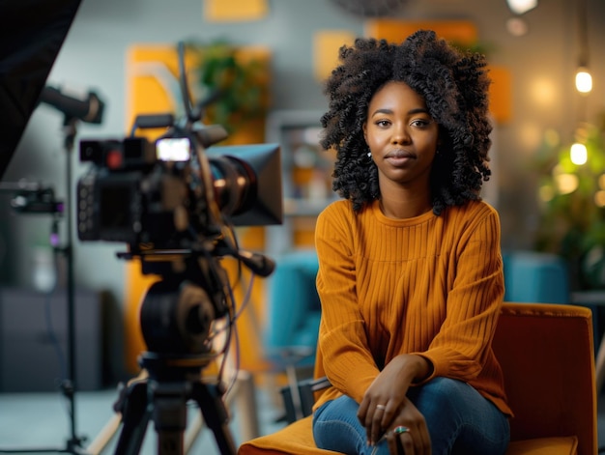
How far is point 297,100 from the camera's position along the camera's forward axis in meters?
4.89

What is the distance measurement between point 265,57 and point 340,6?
568mm

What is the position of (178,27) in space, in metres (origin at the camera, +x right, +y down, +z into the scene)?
(-0.77, -1.23, 4.88)

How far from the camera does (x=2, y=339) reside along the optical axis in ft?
13.9

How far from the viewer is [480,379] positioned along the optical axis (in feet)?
4.66

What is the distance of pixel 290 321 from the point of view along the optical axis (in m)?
3.77

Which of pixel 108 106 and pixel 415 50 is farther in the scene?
pixel 108 106

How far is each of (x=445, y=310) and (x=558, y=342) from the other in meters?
0.29

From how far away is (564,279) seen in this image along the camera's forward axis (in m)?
3.66

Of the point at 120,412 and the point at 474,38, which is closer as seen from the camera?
the point at 120,412

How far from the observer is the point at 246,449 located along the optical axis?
1.40m

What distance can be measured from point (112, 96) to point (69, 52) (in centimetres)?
39

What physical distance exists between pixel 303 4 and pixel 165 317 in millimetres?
4086

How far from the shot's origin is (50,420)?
3.55 meters

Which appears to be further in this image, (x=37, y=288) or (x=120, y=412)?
(x=37, y=288)

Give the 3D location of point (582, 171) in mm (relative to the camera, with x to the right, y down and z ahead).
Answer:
(1542, -309, 4363)

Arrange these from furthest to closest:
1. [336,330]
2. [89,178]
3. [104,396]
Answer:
[104,396] > [336,330] > [89,178]

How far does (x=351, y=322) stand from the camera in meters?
1.43

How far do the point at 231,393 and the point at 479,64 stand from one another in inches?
51.5

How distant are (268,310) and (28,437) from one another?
1282mm

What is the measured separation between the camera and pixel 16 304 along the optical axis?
13.9 feet

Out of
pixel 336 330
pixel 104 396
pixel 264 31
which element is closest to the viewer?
pixel 336 330

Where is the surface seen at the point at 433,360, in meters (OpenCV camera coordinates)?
(0.22, 0.22, 1.31)
